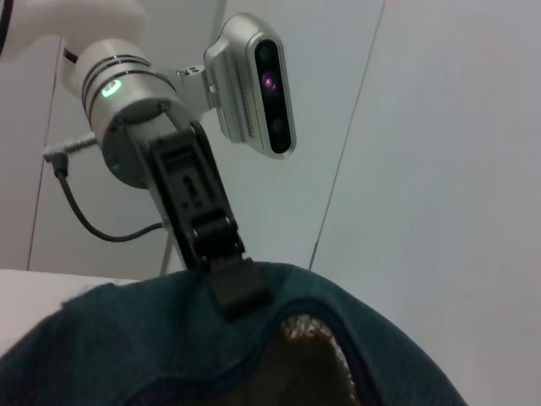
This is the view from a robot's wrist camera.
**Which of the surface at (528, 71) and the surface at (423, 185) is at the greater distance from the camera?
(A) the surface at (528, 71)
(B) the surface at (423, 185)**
(B)

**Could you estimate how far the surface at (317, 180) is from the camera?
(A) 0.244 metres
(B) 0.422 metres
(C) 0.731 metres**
(C)

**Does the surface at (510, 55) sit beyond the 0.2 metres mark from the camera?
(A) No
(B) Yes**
(B)

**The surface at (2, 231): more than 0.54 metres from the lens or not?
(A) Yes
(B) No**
(A)

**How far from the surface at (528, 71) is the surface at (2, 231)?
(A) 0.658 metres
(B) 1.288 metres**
(B)

